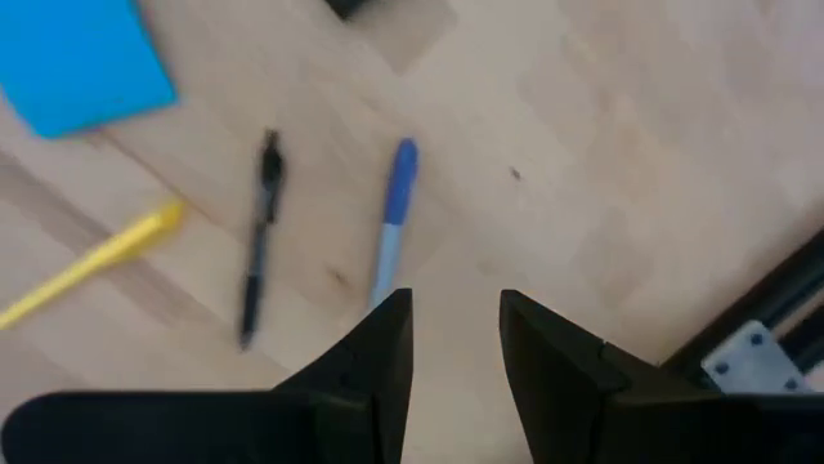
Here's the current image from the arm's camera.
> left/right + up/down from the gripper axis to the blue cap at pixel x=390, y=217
Left by 2.5 cm / down by 2.5 cm
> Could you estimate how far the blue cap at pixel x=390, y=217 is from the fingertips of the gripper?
Roughly 15.1 cm
